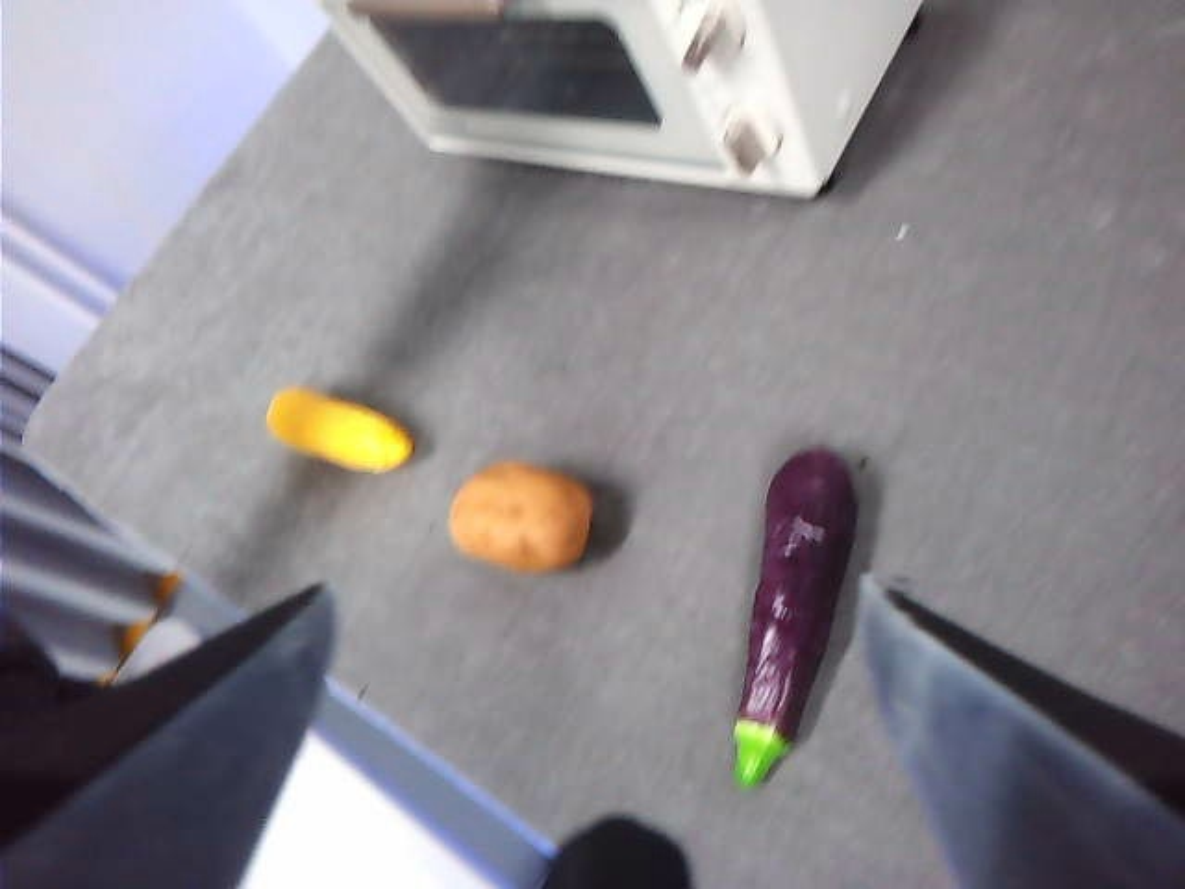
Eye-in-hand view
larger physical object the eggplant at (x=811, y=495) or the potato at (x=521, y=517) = The eggplant.
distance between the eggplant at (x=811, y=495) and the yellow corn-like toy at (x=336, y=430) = 34 centimetres.
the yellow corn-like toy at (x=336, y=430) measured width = 4 centimetres.
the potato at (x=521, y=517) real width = 6 centimetres.
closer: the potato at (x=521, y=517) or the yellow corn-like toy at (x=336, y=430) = The potato.
